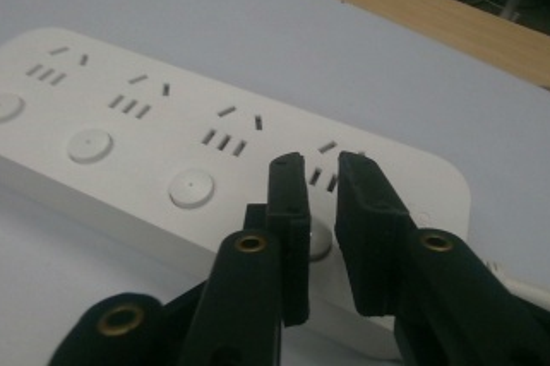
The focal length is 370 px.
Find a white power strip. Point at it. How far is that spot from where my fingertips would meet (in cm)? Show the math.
Where the fingertips would meet: at (307, 189), depth ≈ 11.2 cm
White power strip: at (134, 142), depth ≈ 13.1 cm
Ahead = object depth − fingertip depth = 13.1 − 11.2 = 1.9 cm
Right of the fingertips ≈ -5.9 cm
Down from the fingertips ≈ -1.5 cm
Distance = √(ahead² + right² + down²) = √(1.9² + (-5.9)² + (-1.5)²) = 6.4 cm
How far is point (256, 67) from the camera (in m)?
0.21
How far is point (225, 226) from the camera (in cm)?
11.3
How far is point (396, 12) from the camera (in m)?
0.28
